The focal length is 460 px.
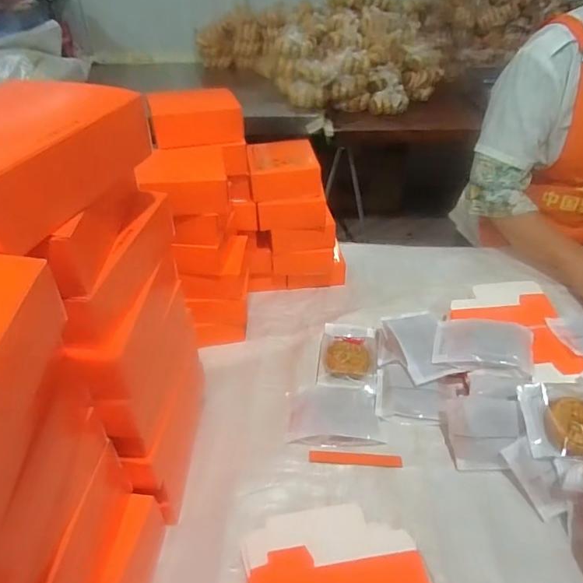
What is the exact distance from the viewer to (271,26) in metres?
2.116

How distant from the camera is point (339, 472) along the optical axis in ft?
1.895

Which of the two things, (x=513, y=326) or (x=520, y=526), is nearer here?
(x=520, y=526)

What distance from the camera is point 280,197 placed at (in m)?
0.770

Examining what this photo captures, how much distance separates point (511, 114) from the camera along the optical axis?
898mm

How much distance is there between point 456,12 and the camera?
2039mm

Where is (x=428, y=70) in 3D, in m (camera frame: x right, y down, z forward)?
(0.555, -0.892, 1.861)

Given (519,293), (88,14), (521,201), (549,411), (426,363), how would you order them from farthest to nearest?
(88,14)
(521,201)
(519,293)
(426,363)
(549,411)

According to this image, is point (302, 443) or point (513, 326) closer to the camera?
point (302, 443)

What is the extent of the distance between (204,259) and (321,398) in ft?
0.839

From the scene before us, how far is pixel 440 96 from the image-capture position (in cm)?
198.0

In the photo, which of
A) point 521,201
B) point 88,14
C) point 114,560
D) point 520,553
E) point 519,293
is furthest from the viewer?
point 88,14

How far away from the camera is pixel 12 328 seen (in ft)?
0.848

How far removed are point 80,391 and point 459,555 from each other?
17.11 inches

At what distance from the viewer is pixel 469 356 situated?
65.2 centimetres

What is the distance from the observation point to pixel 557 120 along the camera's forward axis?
0.878m

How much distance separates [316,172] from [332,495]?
0.497 m

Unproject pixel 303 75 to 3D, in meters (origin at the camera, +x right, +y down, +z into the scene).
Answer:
(0.048, -0.801, 1.730)

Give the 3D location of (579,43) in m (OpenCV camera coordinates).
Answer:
(0.538, -0.463, 0.850)

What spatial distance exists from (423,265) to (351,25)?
1421 millimetres

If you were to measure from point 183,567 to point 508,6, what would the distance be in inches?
96.49

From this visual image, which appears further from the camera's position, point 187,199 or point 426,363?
point 426,363

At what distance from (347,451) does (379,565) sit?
0.469 ft
